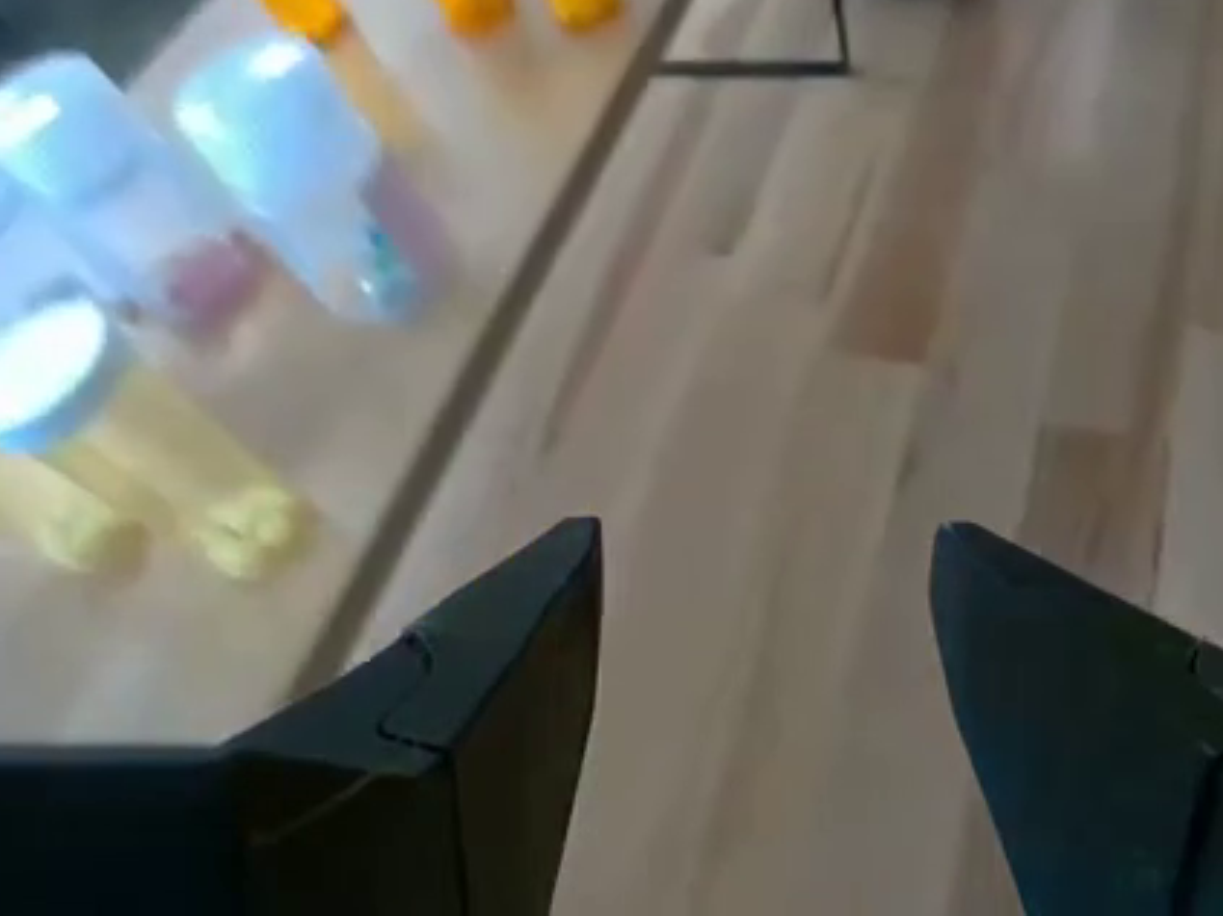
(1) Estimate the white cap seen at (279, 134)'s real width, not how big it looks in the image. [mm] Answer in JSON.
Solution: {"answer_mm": 31}
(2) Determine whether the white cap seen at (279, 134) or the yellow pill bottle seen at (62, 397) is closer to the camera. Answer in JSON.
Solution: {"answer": "yellow pill bottle"}
